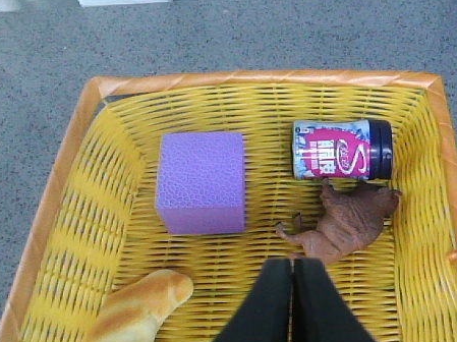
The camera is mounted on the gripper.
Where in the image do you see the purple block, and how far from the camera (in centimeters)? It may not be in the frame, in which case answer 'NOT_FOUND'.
(203, 182), 36 cm
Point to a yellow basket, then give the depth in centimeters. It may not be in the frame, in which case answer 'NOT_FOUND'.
(448, 195), 35 cm
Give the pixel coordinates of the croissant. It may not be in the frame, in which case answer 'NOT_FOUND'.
(133, 339)
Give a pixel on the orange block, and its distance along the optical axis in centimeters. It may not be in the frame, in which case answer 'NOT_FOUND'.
NOT_FOUND
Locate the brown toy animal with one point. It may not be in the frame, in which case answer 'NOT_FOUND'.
(346, 222)
